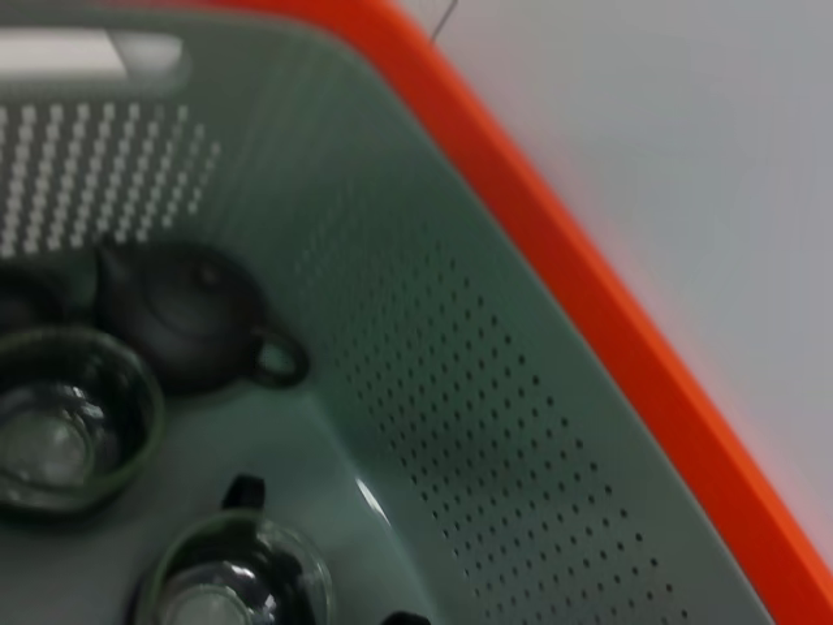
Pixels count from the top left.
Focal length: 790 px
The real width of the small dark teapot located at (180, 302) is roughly 8 centimeters.
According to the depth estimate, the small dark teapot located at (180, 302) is 36 centimeters from the camera.
